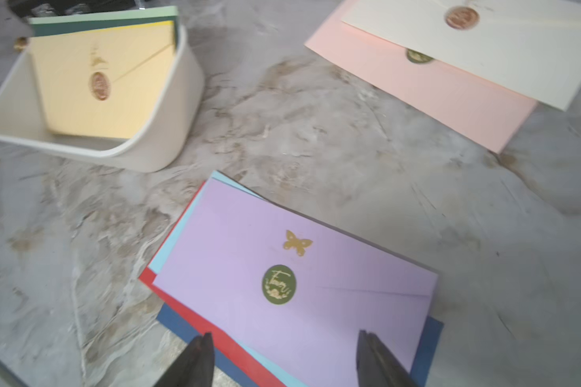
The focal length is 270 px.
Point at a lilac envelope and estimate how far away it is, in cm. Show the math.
Location: (301, 289)
Endpoints: (181, 233), (413, 355)
Apparent span = sqrt((413 - 181)^2 + (355 - 233)^2) = 262 px
Actual span: about 21.9 cm
Distance from the camera = focal length * actual span / apparent span = 270 * 21.9 / 262 = 22.6 cm
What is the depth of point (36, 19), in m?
0.326
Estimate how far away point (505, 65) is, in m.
0.239
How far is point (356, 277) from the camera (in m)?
0.215
